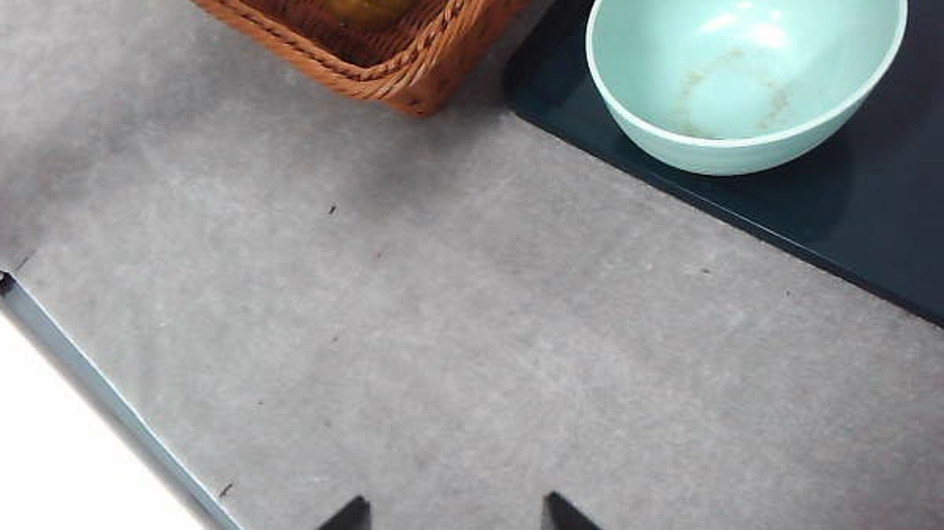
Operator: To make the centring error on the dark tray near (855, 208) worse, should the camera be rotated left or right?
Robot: left
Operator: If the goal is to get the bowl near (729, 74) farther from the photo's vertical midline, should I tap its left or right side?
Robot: left
